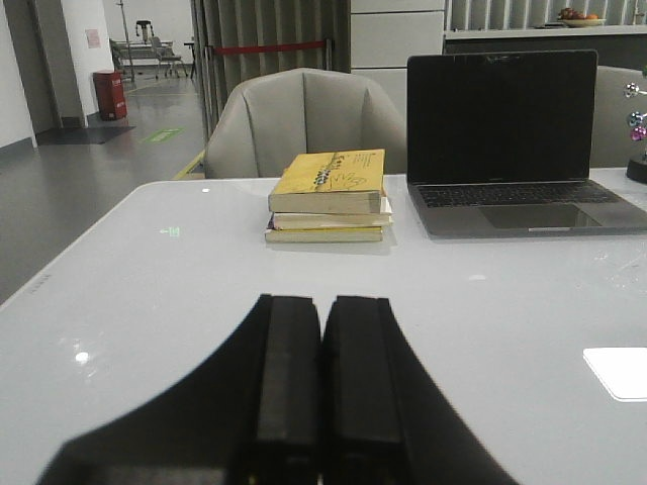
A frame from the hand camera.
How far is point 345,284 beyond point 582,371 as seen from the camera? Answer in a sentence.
Subtracting the depth of point 582,371 from that of point 345,284 gives 5.7 inches.
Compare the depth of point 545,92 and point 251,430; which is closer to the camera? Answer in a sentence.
Measured from the camera, the closer of point 545,92 and point 251,430 is point 251,430.
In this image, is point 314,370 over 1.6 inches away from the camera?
Yes.
